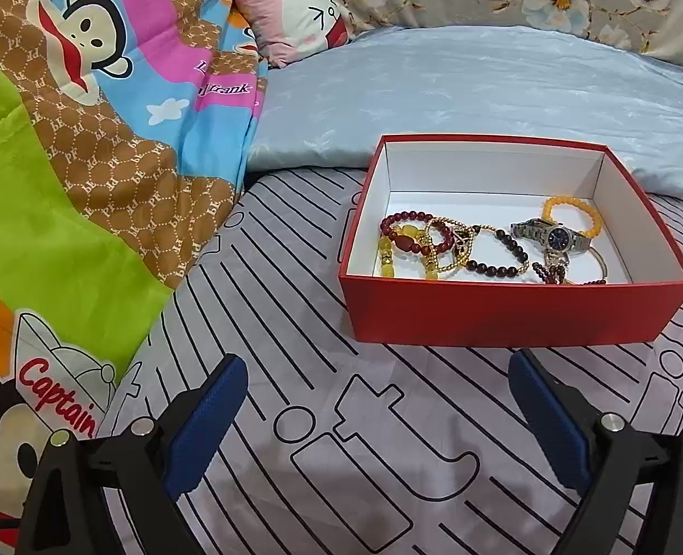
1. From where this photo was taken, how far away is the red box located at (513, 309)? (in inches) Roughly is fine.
7 in
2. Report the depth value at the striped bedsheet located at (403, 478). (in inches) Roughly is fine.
6 in
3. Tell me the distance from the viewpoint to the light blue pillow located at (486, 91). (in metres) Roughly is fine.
0.43 m
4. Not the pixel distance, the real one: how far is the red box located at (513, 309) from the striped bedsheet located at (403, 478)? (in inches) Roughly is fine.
4 in
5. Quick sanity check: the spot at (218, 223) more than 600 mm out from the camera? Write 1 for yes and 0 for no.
0
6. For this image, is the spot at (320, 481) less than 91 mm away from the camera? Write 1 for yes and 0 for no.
0
